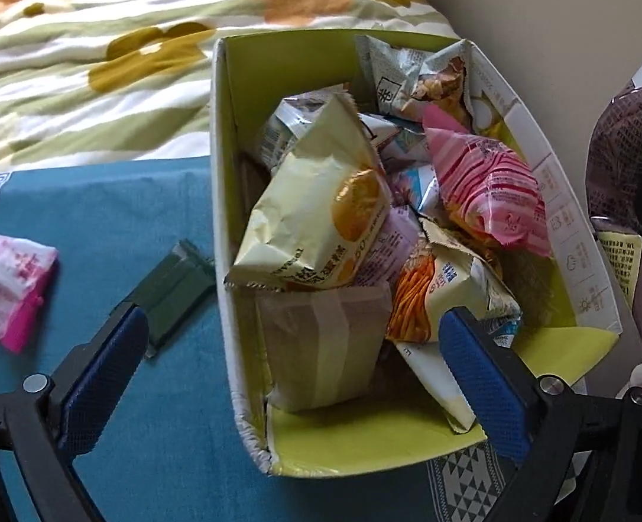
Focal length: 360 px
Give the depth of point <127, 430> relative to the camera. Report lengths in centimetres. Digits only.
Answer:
24.6
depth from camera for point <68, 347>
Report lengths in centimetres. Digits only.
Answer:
25.9
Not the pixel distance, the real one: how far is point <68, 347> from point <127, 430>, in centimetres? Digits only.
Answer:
9.0
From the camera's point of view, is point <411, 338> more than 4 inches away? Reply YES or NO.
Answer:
YES
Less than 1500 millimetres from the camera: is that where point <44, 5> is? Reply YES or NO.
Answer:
YES
